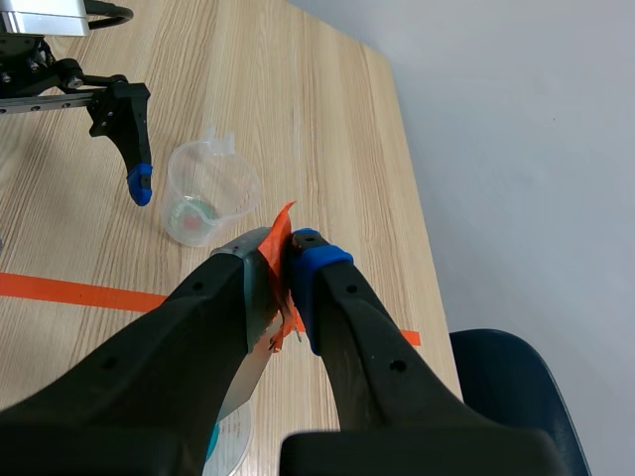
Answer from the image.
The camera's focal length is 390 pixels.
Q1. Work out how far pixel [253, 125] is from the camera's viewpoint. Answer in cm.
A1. 57.6

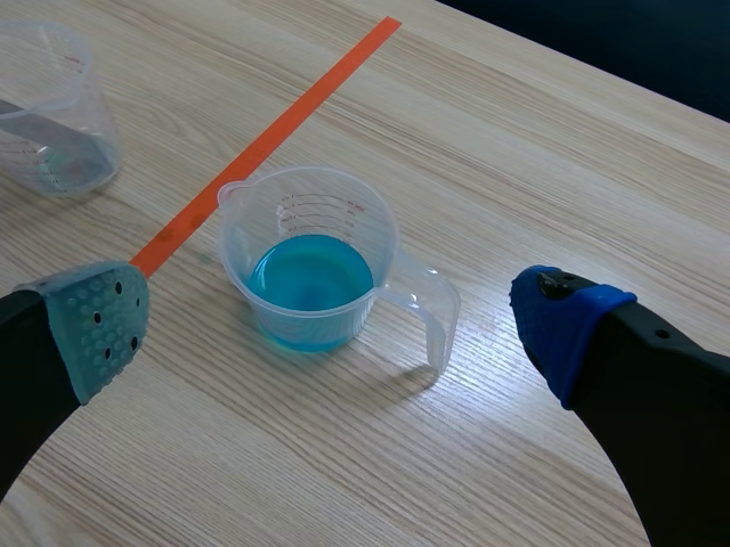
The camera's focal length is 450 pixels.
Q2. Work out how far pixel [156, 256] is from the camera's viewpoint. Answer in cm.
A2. 31.5

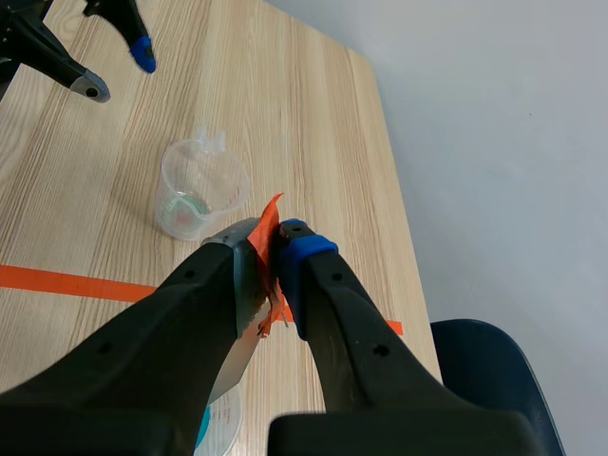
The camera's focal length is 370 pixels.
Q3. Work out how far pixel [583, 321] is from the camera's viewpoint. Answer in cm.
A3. 101.9

